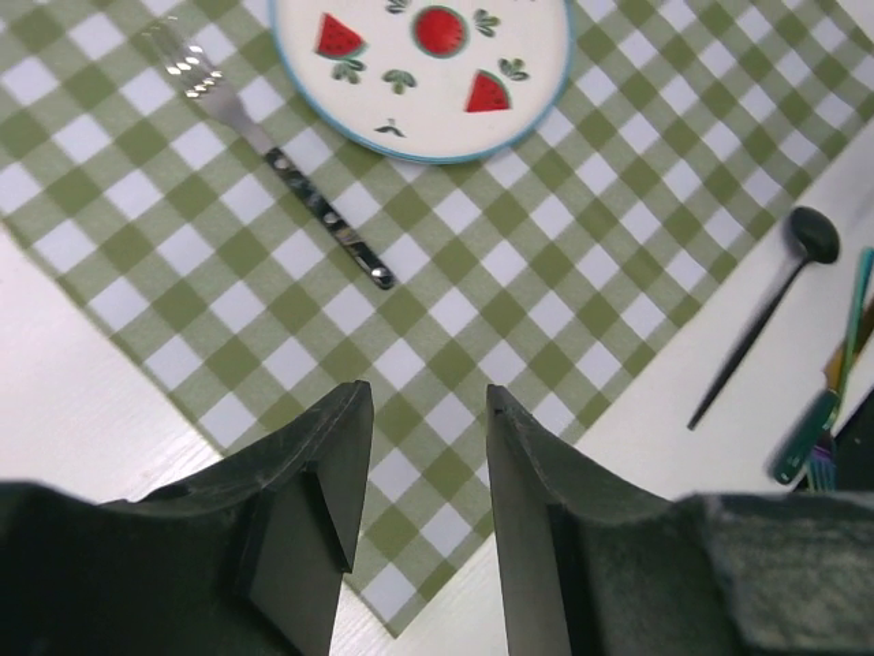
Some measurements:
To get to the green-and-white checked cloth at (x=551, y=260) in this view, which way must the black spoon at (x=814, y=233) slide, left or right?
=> Left.
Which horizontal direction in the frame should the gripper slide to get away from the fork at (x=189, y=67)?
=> Right.
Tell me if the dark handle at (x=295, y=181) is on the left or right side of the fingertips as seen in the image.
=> Left.
